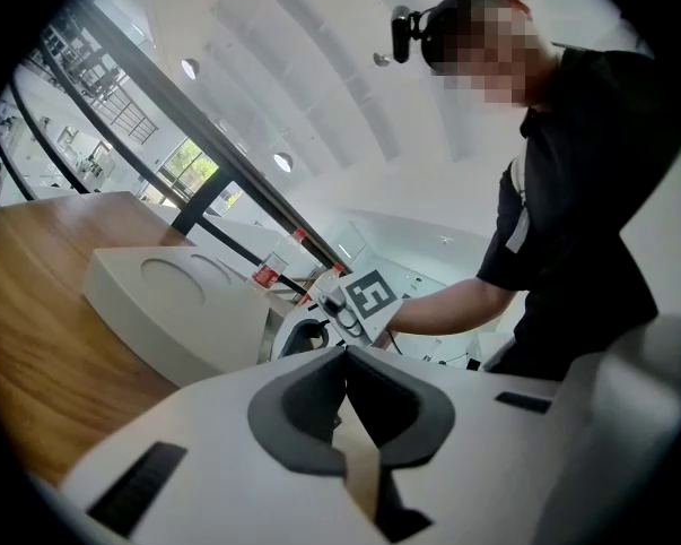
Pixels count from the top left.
Question: What depth would a depth sensor at the camera report for pixel (x=329, y=235) (m)? Leave out the unit.
Answer: 3.96

Question: Quick check: how far is pixel (x=468, y=171) from pixel (x=293, y=286) (m)? Leave out the unit.
Answer: 2.80

Question: In this picture, how far from the camera is pixel (x=198, y=308) (m)? Leave out the unit.
Answer: 0.15

Question: Is pixel (x=492, y=174) less than 3 meters from the camera?
Answer: yes

